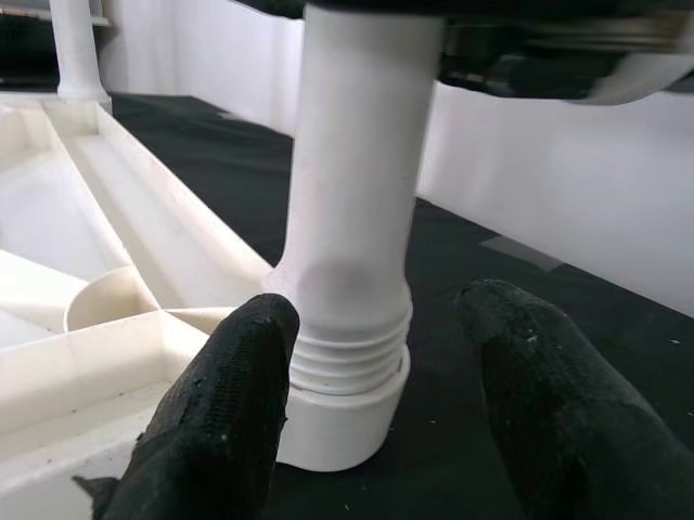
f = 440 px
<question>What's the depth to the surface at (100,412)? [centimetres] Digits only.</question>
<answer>15.3</answer>
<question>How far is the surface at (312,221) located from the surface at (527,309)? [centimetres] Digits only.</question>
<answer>7.7</answer>
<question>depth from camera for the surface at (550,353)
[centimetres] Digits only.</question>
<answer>6.7</answer>
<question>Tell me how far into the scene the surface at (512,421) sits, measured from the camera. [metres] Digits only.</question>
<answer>0.071</answer>
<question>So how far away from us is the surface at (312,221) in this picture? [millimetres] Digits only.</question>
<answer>138</answer>
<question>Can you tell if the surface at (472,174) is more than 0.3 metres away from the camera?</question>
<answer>Yes</answer>
